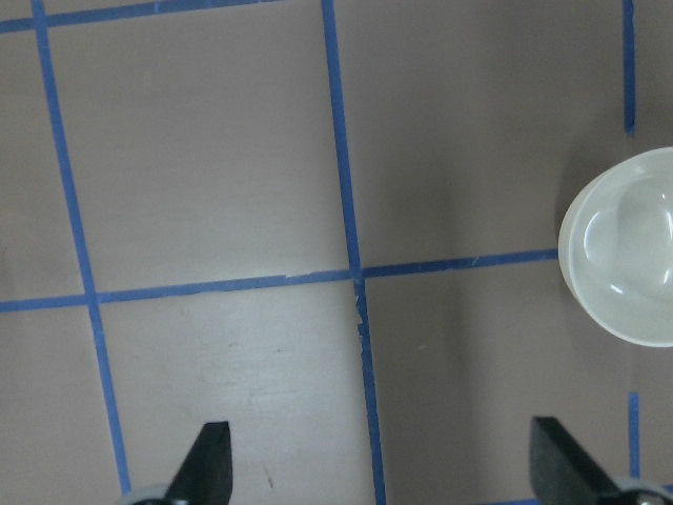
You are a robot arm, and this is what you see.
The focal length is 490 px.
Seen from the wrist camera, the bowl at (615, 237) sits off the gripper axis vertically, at 4.2 cm up.
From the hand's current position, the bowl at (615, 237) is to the right.
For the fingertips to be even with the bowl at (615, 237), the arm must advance 27.0 cm.
